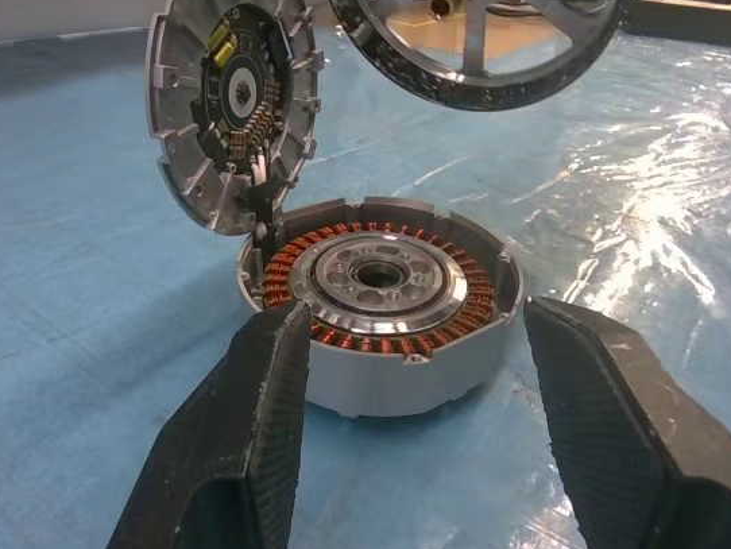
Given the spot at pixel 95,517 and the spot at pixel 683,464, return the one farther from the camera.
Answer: The spot at pixel 95,517
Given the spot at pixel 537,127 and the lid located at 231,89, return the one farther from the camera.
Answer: The spot at pixel 537,127
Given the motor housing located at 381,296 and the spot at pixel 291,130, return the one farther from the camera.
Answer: The spot at pixel 291,130
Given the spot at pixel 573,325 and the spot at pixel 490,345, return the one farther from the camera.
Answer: The spot at pixel 490,345
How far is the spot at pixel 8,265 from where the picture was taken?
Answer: 0.221 m
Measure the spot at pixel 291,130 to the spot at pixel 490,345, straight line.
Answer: 0.105 m
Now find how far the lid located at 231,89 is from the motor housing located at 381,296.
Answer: 0.081 m
